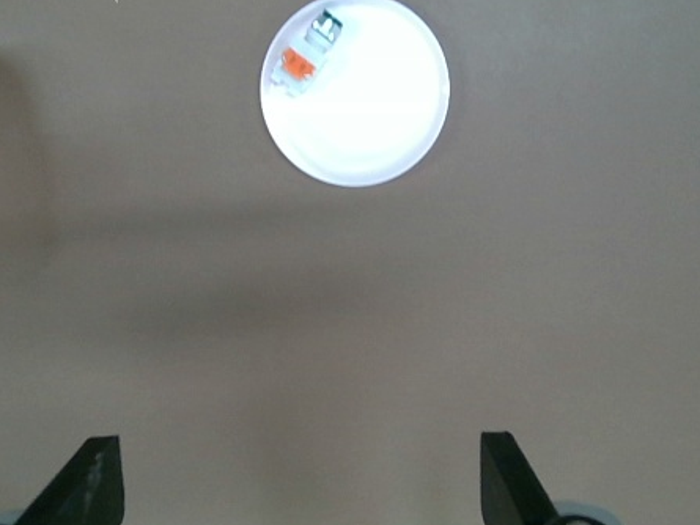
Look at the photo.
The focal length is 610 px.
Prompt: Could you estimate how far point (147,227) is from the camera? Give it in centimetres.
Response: ~64.9cm

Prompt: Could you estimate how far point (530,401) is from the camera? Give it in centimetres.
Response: ~67.3cm

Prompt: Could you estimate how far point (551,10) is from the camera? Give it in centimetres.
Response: ~57.0cm

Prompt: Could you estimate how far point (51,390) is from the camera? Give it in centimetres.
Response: ~70.6cm

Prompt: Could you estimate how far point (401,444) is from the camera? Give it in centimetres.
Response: ~69.5cm

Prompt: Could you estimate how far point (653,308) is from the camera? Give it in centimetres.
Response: ~63.9cm

